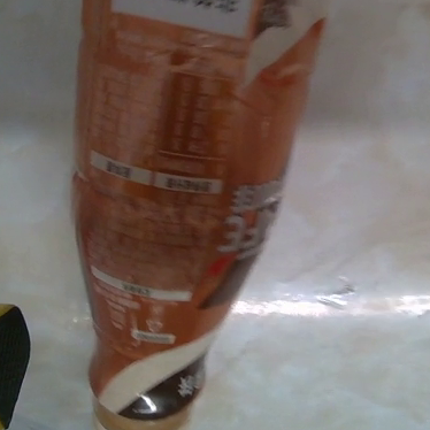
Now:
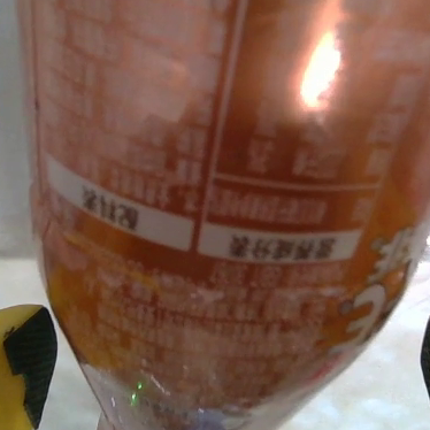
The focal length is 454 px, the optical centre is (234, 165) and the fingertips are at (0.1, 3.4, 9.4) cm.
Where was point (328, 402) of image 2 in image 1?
[255, 369]
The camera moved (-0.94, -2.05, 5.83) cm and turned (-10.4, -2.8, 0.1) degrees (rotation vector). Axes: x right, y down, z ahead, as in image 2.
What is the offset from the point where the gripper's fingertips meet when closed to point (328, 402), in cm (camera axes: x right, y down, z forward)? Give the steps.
In image 1: (255, 369)
Lens distortion: small
Without the rotation = (255, 369) rotated by (10.4, 2.8, -0.1) degrees = (276, 277)
Disparity in y = 277 − 402 = -125 px
Pixels from centre = 277 − 165 = 112 px
Depth = (focal length × move down − pixels from centre × move ahead) ÷ disparity = (454 × (-2.05) − 112 × 5.83) ÷ (-125) = (-930.7 − 652.96) ÷ (-125) = -1583.66 ÷ (-125) = 12.7 cm
Right of the camera = (x − centre x) × depth ÷ focal length = (328 − 234) × 12.7 ÷ 454 = 2.6 cm
Down from the camera = (y − centre y) × depth ÷ focal length = (402 − 165) × 12.7 ÷ 454 = 6.6 cm
From the fingertips = (right, down, depth) − fingertips = (2.6, 6.6, 12.7) − (0.1, 3.4, 9.4) = (2.5, 3.2, 3.3) cm
Between the fingers? no
